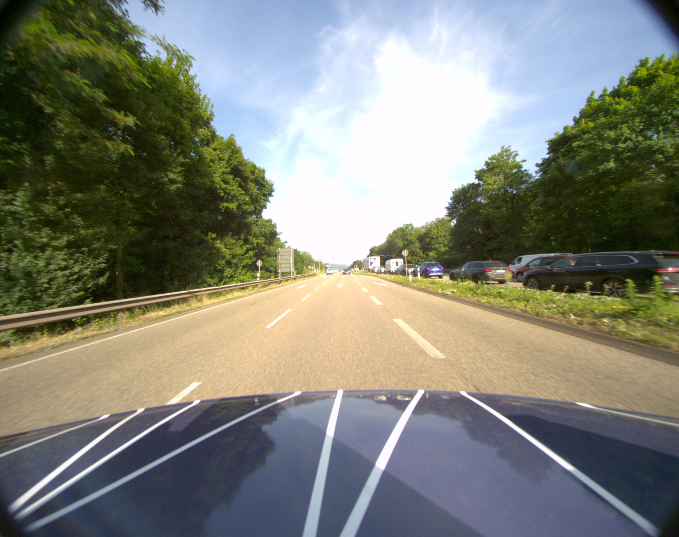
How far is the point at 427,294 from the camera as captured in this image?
1342 cm

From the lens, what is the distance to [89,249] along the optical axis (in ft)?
26.6

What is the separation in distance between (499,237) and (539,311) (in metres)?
29.1

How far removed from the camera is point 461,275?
16.0m

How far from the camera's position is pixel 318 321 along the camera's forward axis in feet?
25.6

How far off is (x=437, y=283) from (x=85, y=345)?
15770 mm

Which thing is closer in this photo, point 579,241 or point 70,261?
point 70,261

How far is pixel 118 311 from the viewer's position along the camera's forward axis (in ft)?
24.0

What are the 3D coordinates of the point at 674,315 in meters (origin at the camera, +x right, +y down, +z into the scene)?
(6.38, 0.84, 4.56)

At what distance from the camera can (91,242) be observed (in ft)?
26.4

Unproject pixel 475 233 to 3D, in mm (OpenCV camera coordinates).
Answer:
(20556, -5694, 36415)

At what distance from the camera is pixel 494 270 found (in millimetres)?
13444

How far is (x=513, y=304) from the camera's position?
7.97 metres

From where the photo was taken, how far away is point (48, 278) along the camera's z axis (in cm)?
696

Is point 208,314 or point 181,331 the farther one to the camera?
point 208,314

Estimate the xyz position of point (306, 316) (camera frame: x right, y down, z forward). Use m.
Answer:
(-1.23, 1.62, 8.60)

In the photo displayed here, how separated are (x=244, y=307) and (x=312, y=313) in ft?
12.6

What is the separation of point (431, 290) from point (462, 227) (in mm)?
29299

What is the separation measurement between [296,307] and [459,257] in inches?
1785

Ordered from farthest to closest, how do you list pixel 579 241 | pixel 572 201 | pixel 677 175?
pixel 579 241 > pixel 572 201 > pixel 677 175

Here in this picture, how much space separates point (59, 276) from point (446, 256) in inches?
2028

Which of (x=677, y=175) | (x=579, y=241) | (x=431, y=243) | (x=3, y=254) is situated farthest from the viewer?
(x=431, y=243)

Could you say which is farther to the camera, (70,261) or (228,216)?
(228,216)
